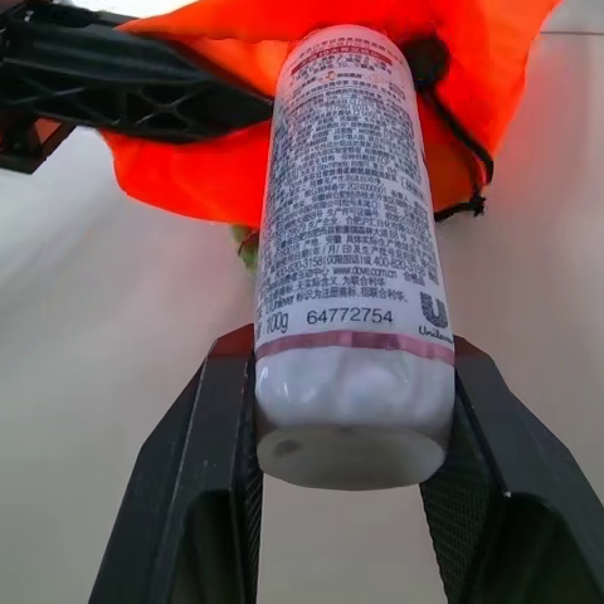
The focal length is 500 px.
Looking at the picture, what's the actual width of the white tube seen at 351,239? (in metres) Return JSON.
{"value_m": 0.029}
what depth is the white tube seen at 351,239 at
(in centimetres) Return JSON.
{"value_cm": 7.3}
